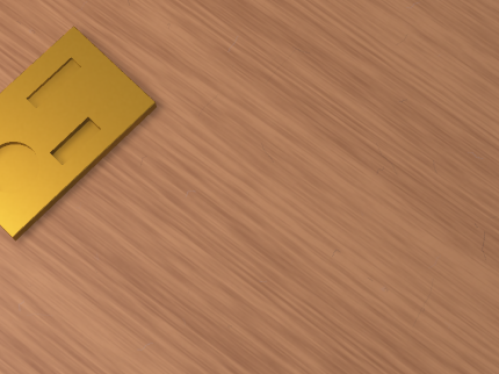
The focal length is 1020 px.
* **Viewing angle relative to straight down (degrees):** 16 degrees
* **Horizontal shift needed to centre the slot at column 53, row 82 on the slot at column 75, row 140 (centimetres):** 4.5 cm
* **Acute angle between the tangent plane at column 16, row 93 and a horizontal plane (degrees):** 0 degrees
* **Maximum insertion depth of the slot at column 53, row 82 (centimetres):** 0.3 cm
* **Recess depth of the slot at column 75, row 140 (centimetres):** 0.7 cm
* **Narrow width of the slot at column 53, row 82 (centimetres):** 1.0 cm
